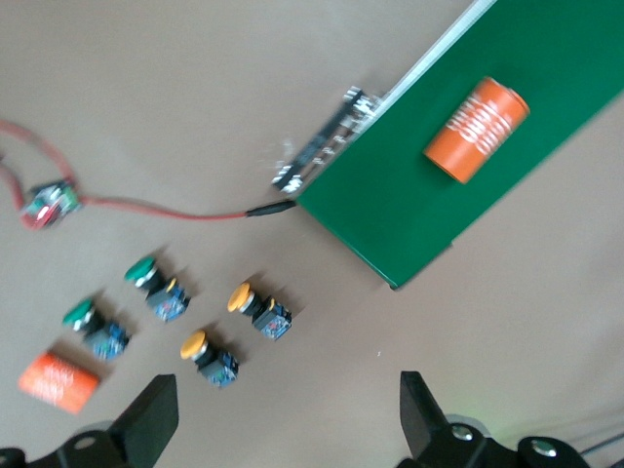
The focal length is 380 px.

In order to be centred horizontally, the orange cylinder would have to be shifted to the left.
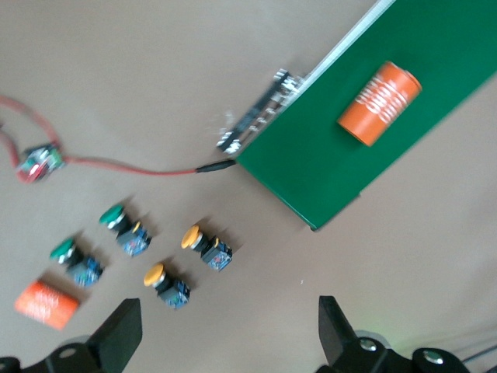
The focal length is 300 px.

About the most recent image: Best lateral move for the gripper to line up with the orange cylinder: right.
